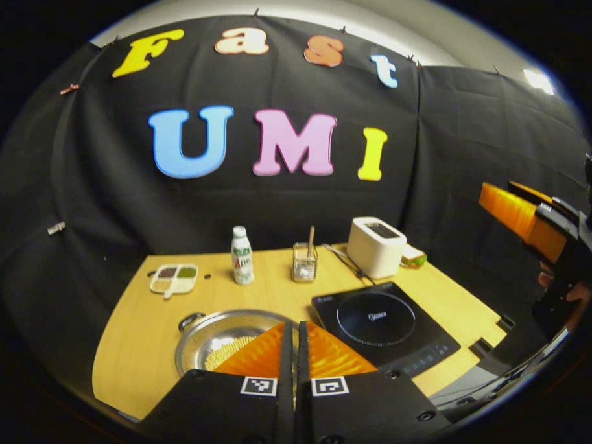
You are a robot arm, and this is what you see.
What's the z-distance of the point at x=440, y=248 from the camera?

97.7 centimetres

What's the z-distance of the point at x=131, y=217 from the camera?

64.9 centimetres

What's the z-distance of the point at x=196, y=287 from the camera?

58.7 centimetres

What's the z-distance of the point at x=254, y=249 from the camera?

95.0 centimetres

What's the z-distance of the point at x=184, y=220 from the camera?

77.7 centimetres

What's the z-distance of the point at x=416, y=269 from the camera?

68.9 centimetres

